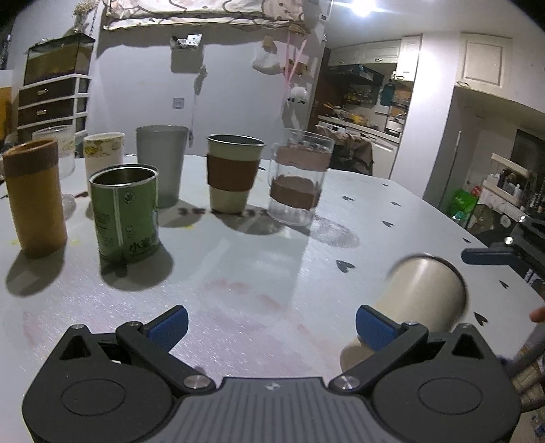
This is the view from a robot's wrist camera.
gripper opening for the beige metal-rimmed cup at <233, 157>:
0.07m
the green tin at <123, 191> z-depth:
0.19m
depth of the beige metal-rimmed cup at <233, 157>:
0.31m
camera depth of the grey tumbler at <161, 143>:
0.29m
